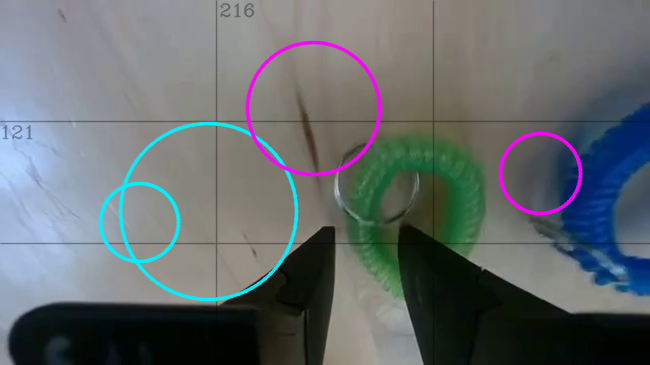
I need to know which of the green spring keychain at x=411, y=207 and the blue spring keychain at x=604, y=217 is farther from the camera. the green spring keychain
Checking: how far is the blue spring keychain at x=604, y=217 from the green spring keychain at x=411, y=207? 4.7 cm
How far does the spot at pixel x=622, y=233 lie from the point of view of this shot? 9.0 cm
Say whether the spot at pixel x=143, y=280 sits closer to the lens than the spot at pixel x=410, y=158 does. no
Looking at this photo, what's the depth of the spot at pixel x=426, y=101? 8.9 cm
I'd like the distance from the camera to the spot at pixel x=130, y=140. 11.5 cm
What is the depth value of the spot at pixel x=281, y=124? 10.0 cm
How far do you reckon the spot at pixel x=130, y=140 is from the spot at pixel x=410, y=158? 9.6 cm
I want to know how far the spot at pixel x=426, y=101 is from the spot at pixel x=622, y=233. 6.5 cm
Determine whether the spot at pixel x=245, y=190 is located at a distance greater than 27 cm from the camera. no
